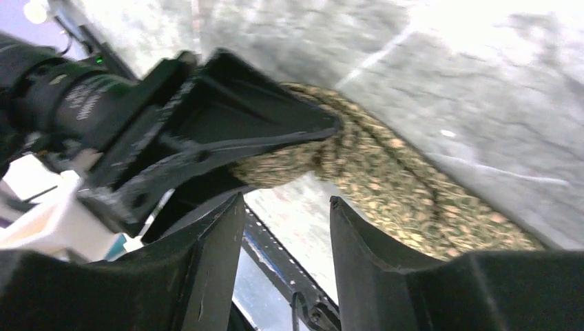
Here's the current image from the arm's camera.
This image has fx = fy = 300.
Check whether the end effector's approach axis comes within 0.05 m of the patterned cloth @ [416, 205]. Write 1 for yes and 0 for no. 0
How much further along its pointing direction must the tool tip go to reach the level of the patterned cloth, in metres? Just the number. 0.008
